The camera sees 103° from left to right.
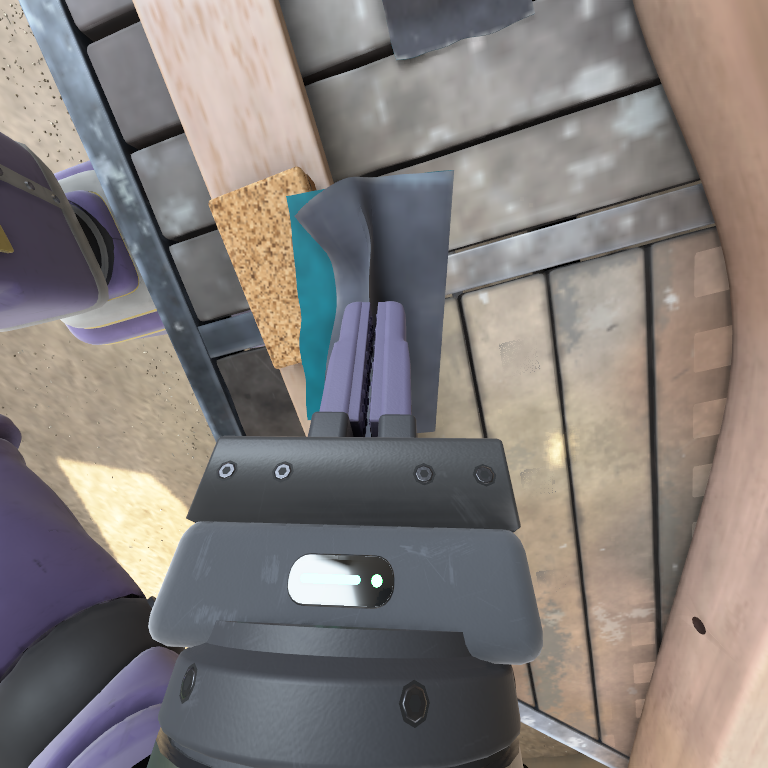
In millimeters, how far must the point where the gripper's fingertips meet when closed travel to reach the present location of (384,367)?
37

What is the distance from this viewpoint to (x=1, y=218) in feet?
0.923

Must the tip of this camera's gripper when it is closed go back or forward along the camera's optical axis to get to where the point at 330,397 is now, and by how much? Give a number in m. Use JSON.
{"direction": "back", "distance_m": 0.035}

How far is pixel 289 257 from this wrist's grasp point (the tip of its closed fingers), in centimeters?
9.7

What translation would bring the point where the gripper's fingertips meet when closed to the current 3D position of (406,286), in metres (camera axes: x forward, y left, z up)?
(0.004, -0.013, 0.014)

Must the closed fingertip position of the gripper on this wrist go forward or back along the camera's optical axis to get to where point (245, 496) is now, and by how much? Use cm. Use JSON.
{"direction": "back", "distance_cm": 6.2}

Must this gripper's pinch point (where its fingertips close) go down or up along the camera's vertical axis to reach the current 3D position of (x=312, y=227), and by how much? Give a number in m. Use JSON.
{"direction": "up", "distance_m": 0.037}

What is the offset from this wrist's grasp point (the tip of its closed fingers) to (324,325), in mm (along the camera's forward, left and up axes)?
(25, 27, 1)

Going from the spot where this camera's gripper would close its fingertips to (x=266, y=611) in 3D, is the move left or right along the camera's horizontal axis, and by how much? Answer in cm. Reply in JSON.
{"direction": "left", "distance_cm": 1.7}

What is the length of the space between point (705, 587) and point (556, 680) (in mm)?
203

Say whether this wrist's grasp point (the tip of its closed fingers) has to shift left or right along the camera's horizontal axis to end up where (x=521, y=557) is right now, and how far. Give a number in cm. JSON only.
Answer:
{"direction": "right", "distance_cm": 2.9}

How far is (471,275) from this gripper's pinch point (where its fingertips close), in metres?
0.144

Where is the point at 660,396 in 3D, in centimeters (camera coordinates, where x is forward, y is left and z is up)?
(25.6, -23.4, -1.1)

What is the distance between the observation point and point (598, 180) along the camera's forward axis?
0.216 meters

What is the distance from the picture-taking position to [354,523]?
0.061 meters

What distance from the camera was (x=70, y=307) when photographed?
1.185 feet

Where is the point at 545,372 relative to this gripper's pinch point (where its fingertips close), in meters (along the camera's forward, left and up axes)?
(0.129, -0.140, -0.018)

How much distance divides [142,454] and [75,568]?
4.256 ft

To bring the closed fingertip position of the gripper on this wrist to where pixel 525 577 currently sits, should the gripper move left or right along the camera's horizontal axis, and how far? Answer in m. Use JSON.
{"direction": "right", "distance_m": 0.029}

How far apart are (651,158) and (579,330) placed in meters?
0.122
